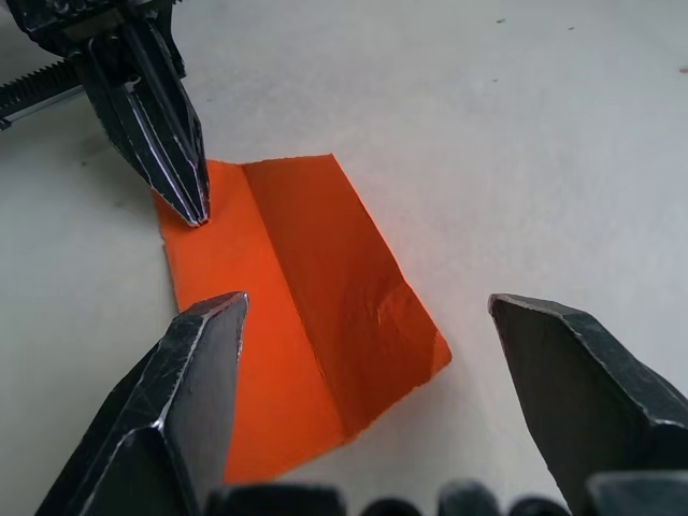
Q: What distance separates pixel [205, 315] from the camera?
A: Approx. 8.0 cm.
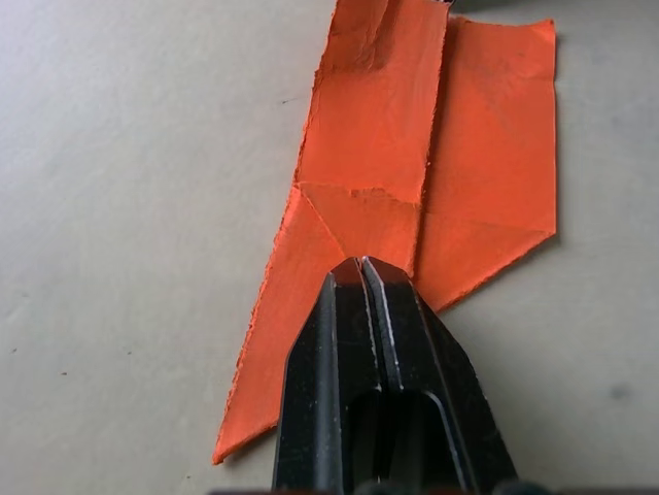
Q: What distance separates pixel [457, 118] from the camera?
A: Approx. 12.3 cm.
